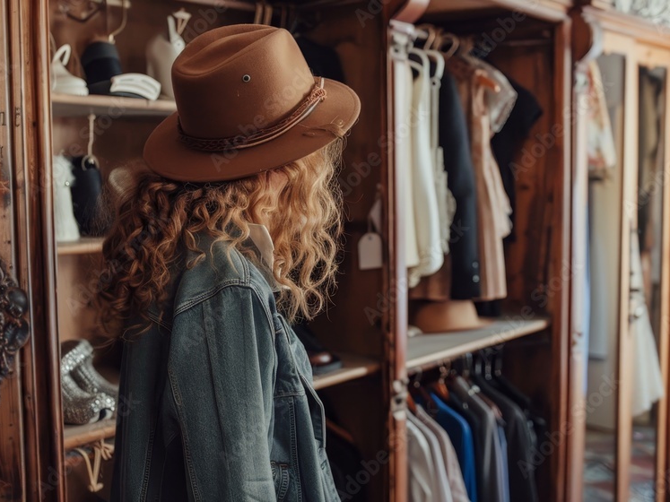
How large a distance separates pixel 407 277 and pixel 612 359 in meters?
1.00

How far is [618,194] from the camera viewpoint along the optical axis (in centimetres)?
248

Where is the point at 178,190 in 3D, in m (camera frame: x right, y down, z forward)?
(-0.24, -0.09, 1.11)

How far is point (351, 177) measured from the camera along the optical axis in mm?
1789

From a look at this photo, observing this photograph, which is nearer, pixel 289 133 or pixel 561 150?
pixel 289 133

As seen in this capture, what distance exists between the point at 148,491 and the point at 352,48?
113 centimetres

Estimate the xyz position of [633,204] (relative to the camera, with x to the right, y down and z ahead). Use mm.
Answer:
(1028, -159, 2559)

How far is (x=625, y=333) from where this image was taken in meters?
2.52

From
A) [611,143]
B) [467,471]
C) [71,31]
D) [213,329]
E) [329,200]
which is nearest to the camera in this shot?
[213,329]

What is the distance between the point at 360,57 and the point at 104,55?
58 centimetres

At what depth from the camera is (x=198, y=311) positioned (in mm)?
1009

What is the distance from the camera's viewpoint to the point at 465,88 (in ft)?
7.03

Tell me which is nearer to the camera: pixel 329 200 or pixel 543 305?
pixel 329 200

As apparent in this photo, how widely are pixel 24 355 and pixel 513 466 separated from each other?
60.3 inches

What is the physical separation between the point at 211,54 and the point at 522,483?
165 cm

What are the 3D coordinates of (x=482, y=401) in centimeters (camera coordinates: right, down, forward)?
(43, 43, 214)

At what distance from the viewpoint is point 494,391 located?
2239 millimetres

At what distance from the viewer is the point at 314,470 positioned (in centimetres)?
110

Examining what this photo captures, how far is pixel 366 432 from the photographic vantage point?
1843 millimetres

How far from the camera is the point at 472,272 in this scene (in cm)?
209

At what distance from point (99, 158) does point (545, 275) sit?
1373 millimetres

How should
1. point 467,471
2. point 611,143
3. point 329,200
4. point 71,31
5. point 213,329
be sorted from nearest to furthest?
point 213,329
point 329,200
point 71,31
point 467,471
point 611,143

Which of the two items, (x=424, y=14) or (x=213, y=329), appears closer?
(x=213, y=329)
